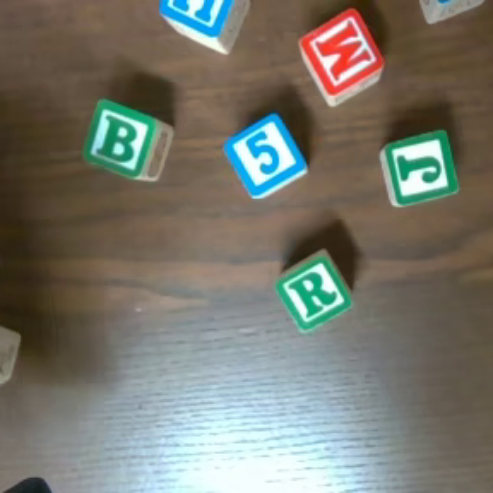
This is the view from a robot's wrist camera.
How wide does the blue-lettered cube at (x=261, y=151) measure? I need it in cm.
roughly 3.1 cm
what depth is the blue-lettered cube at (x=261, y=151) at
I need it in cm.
roughly 26.3 cm
